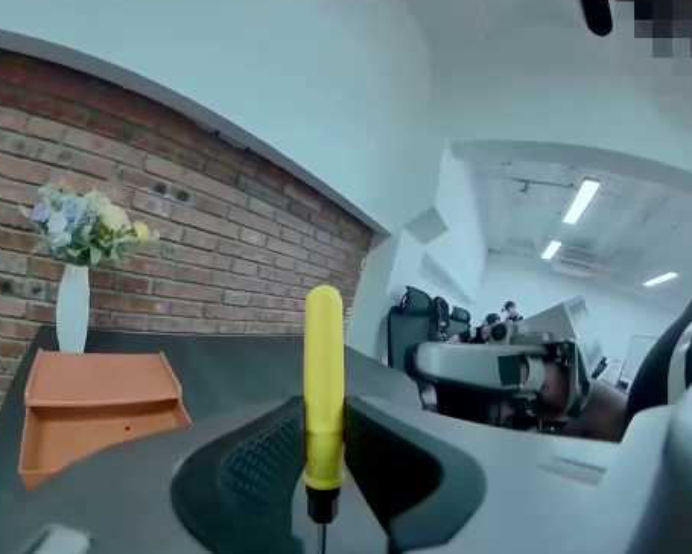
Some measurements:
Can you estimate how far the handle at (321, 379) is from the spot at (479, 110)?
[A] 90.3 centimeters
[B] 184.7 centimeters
B
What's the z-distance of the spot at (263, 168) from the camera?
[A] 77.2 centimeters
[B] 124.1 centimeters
A
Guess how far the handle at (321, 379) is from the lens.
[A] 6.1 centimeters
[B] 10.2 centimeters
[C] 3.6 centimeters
B
